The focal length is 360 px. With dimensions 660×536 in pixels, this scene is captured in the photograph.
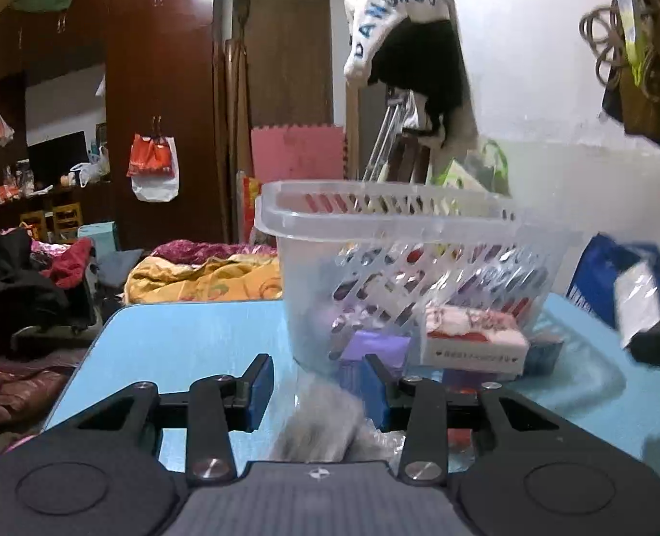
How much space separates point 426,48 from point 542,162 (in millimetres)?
652

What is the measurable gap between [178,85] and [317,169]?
1.26 metres

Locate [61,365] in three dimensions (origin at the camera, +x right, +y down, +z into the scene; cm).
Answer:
(-68.1, 24.4, 70.1)

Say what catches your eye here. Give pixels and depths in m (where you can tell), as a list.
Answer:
- blue bag (615, 271)
- clear plastic basket (364, 223)
- purple box (374, 348)
- light blue table (181, 338): 0.313 m

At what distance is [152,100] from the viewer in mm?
1989

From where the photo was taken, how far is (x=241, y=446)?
7.89 inches

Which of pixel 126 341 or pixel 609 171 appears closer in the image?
pixel 126 341

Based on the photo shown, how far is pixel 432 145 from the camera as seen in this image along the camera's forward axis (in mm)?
1480

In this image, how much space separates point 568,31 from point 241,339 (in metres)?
1.08

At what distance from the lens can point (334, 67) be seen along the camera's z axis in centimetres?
261.0

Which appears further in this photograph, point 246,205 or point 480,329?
point 246,205

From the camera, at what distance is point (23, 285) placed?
63.7 cm

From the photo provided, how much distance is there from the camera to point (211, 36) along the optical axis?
1.92 meters

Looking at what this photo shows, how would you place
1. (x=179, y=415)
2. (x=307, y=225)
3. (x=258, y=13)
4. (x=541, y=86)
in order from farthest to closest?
1. (x=258, y=13)
2. (x=541, y=86)
3. (x=307, y=225)
4. (x=179, y=415)

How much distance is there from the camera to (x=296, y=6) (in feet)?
7.75

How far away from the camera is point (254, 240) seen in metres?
2.60

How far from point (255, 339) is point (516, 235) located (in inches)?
9.42

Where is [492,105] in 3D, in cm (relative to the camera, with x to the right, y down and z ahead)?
(57.9, -57.9, 109.3)
